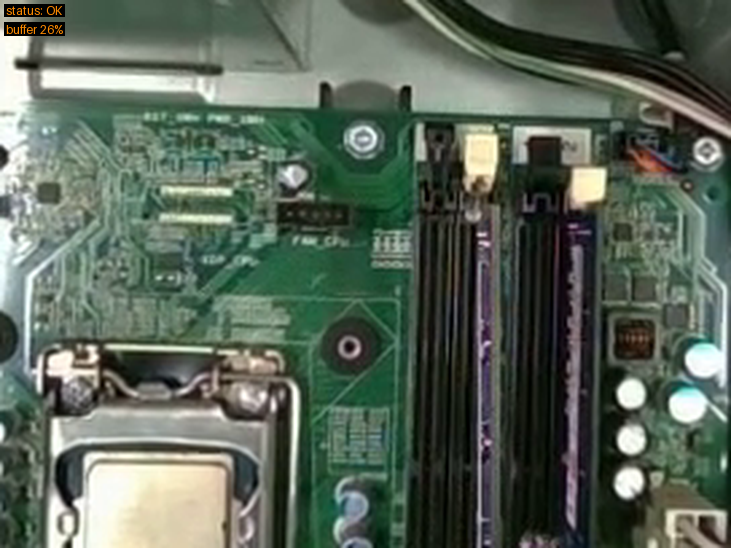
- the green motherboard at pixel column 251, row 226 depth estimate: 22.5 cm
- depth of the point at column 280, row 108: 22.3 cm
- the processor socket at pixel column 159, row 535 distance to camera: 22.2 cm
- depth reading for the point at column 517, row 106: 23.0 cm
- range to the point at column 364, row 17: 23.1 cm
